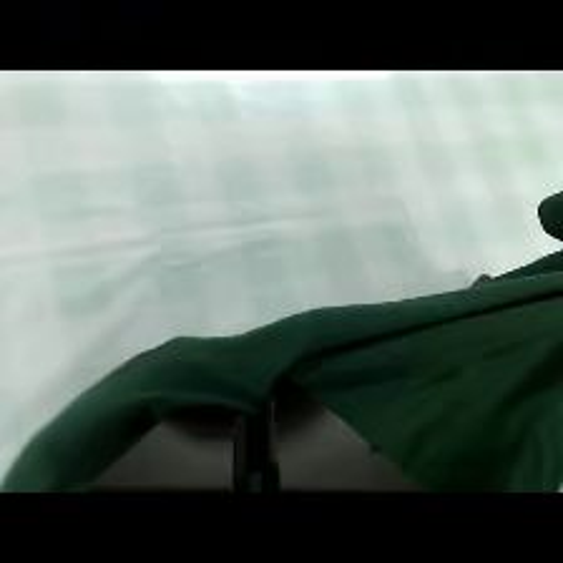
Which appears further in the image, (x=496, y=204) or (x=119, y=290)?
(x=496, y=204)

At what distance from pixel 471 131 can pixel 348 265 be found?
22.2 cm

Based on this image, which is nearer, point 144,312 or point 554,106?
point 144,312

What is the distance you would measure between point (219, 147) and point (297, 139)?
0.077 metres

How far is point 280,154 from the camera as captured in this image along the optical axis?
0.531m

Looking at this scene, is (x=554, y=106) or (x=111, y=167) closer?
(x=111, y=167)

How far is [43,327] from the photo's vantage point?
423 millimetres

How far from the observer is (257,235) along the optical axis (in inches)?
19.94

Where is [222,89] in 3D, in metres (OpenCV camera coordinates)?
(-0.035, -0.174, 0.520)

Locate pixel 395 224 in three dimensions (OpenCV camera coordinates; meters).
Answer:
(0.124, -0.062, 0.564)

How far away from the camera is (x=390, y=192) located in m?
0.569

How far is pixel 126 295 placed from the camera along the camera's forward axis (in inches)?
17.82

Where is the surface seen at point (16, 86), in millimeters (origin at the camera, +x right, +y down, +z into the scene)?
(-183, -153, 450)

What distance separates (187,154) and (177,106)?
0.042 meters

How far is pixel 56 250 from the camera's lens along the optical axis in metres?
0.439

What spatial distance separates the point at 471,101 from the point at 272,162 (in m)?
0.255

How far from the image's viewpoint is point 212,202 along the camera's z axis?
0.497 metres

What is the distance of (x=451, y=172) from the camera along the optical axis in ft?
1.982

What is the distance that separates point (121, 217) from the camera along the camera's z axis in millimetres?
464

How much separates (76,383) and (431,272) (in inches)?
13.13

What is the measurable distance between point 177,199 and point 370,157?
0.649ft
